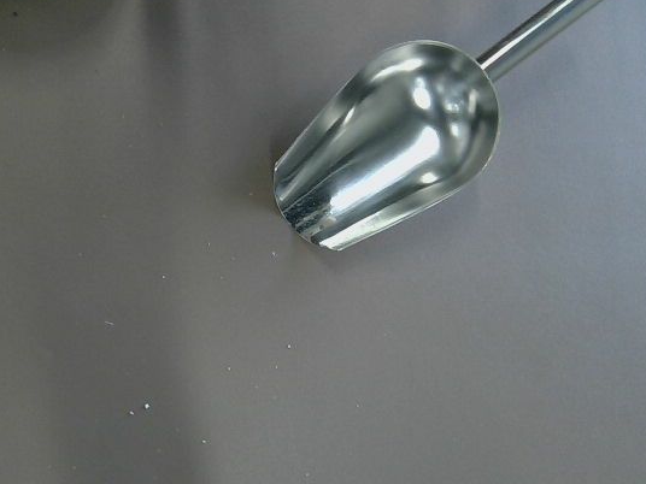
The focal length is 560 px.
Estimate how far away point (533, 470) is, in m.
0.383
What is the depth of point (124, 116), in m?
0.374
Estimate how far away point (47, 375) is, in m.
0.370
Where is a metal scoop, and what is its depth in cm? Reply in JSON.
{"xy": [406, 133], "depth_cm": 35.7}
